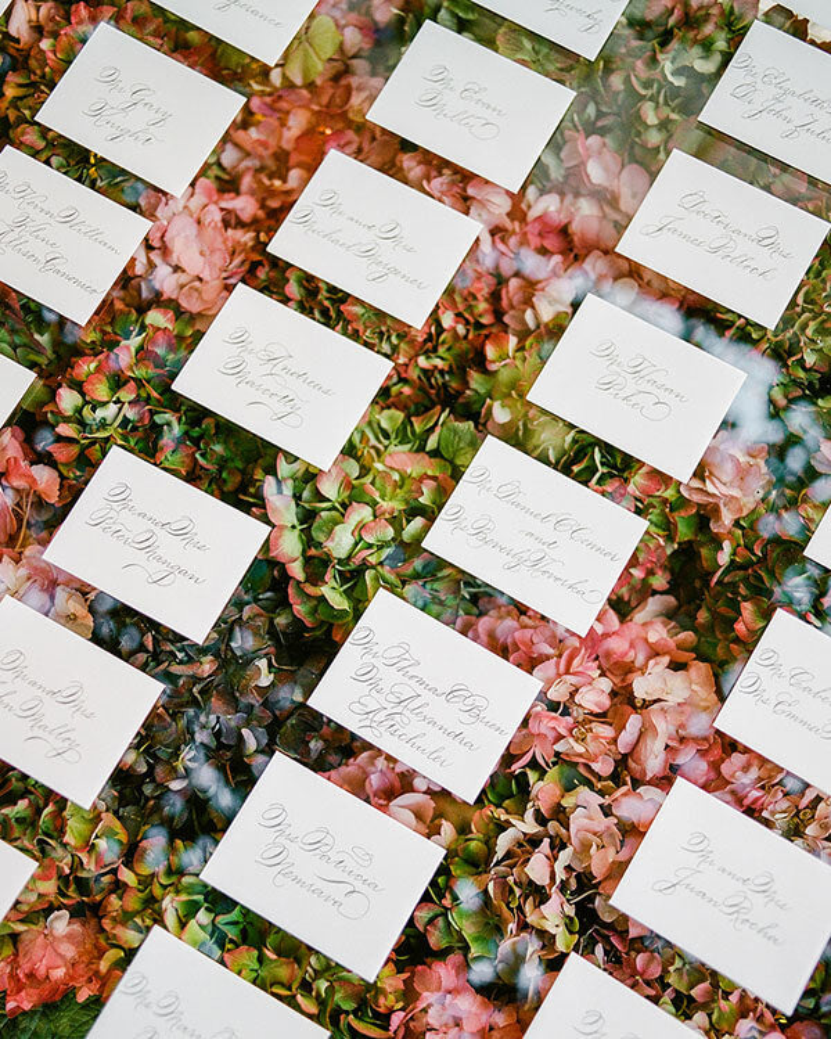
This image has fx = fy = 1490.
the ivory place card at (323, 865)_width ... 86 millimetres.
